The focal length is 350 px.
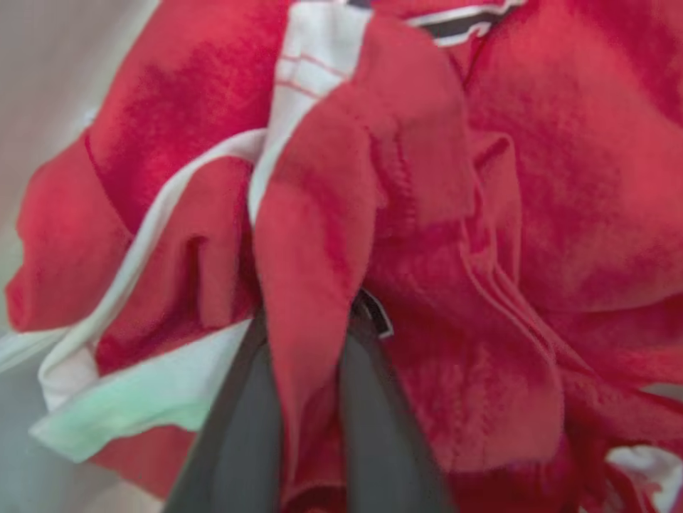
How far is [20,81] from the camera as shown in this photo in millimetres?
166

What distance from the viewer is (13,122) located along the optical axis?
16.5cm

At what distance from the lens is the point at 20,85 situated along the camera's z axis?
16.6cm

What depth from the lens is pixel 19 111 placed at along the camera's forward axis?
0.17 metres

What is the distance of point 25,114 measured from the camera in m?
0.17

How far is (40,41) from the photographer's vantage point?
0.17 metres

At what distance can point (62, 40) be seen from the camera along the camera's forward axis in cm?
17.1
